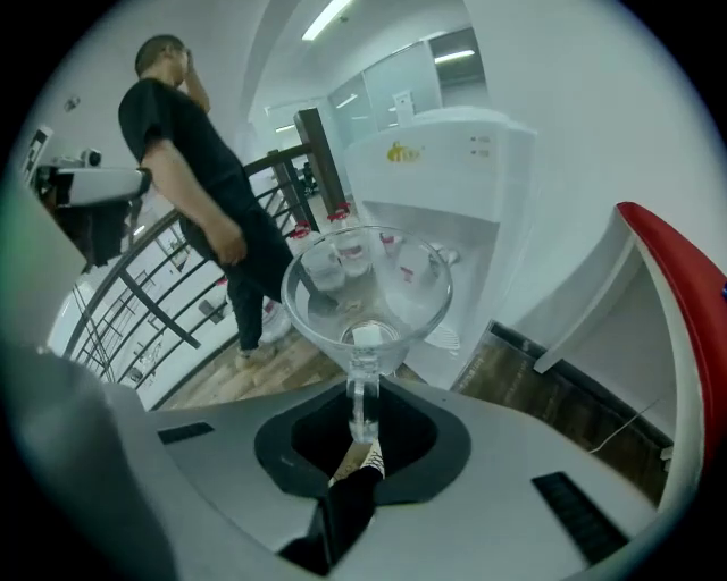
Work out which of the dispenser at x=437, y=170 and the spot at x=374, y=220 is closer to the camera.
dispenser at x=437, y=170
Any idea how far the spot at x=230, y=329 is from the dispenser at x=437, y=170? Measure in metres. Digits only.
1.710
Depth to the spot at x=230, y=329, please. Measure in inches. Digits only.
48.6
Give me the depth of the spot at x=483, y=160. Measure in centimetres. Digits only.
11.9
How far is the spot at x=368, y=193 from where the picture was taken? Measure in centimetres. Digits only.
27.5
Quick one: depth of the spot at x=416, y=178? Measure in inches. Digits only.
7.4
